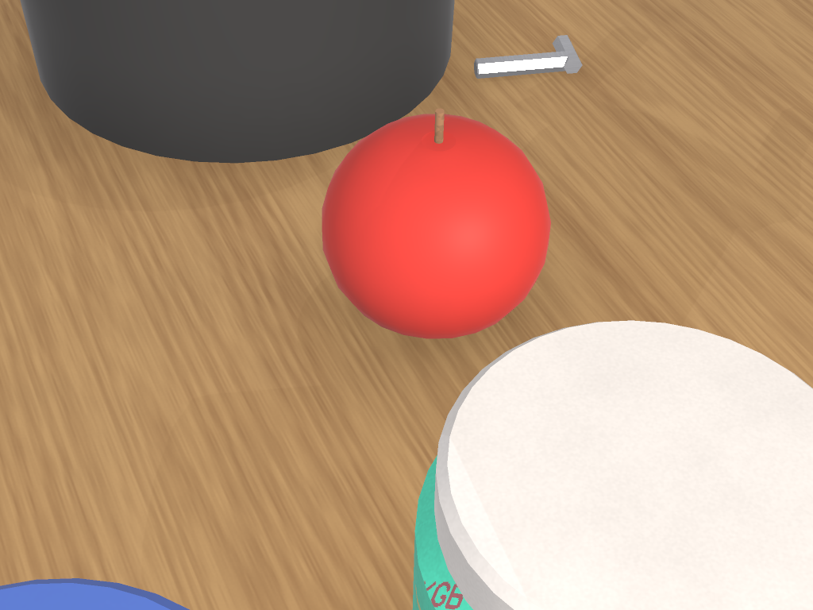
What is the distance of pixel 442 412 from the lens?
366 millimetres

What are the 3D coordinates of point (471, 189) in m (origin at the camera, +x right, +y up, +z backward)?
(0.018, 0.032, -0.348)

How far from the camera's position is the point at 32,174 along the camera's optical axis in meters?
0.45

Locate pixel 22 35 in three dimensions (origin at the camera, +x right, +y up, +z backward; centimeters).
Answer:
(-15.4, 10.8, -51.1)

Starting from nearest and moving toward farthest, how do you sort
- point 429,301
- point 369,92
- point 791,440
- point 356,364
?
point 791,440 < point 429,301 < point 356,364 < point 369,92

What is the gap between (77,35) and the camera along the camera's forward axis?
1.416 ft

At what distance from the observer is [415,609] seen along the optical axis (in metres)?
0.25

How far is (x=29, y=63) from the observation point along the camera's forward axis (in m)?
0.50

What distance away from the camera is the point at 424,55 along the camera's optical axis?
1.529ft

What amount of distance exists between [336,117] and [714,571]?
0.894 feet

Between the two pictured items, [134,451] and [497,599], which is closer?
[497,599]

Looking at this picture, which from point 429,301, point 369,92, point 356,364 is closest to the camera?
point 429,301

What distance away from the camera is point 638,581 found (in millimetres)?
211

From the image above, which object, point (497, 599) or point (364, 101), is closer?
point (497, 599)

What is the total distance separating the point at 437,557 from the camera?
0.23 m

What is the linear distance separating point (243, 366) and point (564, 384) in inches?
6.17

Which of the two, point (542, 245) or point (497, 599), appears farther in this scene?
point (542, 245)

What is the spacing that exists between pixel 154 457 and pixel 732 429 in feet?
0.58

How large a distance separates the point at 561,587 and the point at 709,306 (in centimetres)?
20.8

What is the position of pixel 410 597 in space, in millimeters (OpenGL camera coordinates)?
(1, -74, -321)

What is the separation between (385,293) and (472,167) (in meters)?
0.04

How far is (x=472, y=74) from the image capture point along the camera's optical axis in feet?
1.62

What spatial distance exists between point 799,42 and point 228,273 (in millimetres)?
260
